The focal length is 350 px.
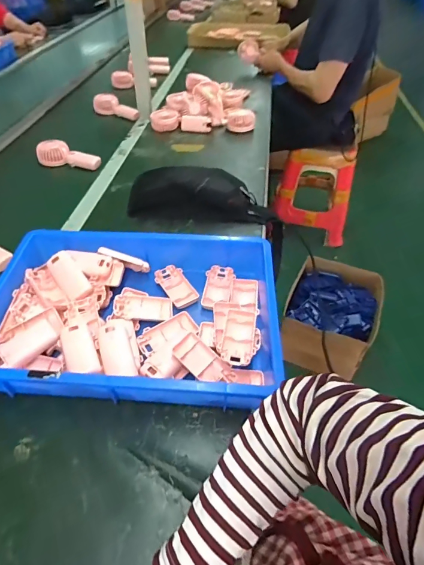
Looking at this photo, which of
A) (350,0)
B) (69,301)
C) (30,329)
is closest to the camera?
(30,329)

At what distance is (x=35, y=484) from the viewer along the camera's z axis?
40.9 cm

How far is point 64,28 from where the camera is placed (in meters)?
2.072

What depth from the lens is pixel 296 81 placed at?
4.414ft

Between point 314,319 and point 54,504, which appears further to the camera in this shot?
point 314,319

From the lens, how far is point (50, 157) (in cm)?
93.4

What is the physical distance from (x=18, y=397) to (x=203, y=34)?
1.995 m

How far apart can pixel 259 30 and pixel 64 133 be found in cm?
132.2

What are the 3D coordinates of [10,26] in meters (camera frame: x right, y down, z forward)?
(-1.116, -1.418, 1.859)

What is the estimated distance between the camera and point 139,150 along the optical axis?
0.995 metres

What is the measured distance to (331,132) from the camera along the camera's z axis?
156.6cm

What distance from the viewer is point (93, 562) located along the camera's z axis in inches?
14.45

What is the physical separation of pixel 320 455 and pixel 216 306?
30.9 centimetres

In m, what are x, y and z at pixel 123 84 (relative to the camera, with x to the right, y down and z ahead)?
(-0.358, -0.792, 1.374)

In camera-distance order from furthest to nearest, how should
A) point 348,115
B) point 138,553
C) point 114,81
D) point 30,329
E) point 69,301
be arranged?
point 348,115 → point 114,81 → point 69,301 → point 30,329 → point 138,553

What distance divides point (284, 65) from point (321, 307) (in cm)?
95.6

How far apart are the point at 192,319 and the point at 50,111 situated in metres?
1.066

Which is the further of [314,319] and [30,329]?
[314,319]

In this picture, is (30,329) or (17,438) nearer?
(17,438)

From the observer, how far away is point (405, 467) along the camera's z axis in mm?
221

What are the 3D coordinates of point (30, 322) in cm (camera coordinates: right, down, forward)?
(-27.7, 6.0, 51.8)

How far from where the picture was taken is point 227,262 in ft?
2.105

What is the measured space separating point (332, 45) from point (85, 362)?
4.295ft
